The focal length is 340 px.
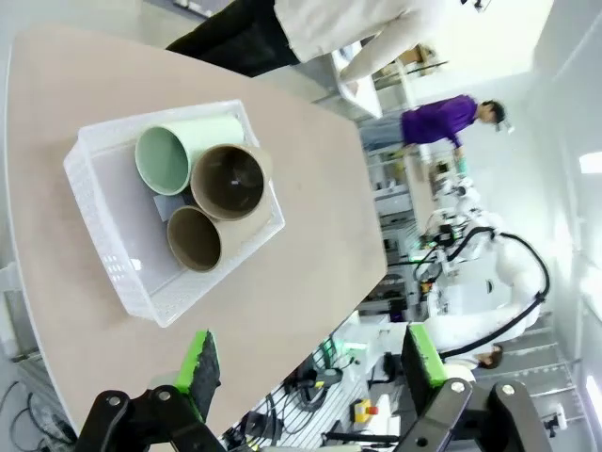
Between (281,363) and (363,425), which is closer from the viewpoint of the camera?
(281,363)

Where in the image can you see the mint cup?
(180, 152)

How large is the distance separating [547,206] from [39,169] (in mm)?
5002

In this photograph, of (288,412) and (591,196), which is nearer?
(288,412)

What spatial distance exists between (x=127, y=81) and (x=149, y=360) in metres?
0.366

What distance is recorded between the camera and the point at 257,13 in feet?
3.152

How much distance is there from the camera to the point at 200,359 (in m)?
0.125

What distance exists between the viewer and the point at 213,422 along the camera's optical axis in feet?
1.392

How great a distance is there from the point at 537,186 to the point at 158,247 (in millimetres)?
4814

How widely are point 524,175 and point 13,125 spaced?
4.951 metres

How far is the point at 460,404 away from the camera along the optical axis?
9.2 centimetres

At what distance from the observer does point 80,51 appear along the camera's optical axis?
33.0 cm

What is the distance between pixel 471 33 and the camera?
11.084ft

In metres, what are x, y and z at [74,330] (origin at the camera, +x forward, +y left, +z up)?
(0.292, 0.236, -0.104)

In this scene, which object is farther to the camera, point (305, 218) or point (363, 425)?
point (363, 425)

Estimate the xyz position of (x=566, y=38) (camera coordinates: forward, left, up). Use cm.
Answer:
(234.1, -279.0, 202.0)

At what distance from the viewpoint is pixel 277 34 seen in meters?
0.989

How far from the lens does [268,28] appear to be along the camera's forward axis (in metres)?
0.981
